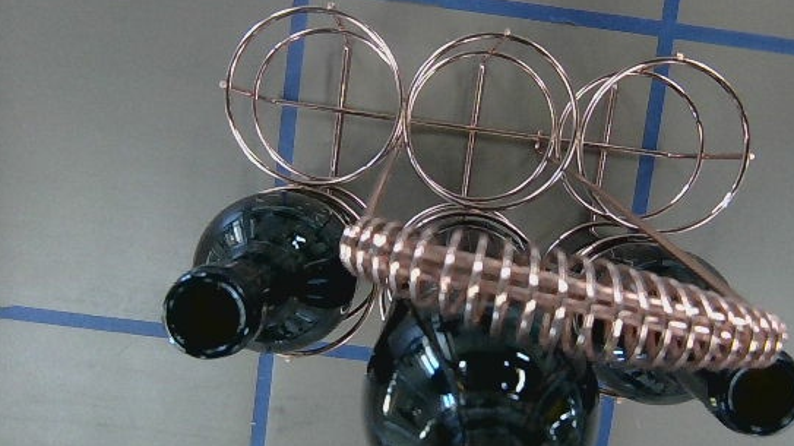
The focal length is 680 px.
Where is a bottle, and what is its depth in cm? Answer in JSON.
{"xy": [266, 285], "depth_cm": 21.7}
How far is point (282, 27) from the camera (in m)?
0.434
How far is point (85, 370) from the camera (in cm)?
46.2
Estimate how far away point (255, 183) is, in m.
0.447
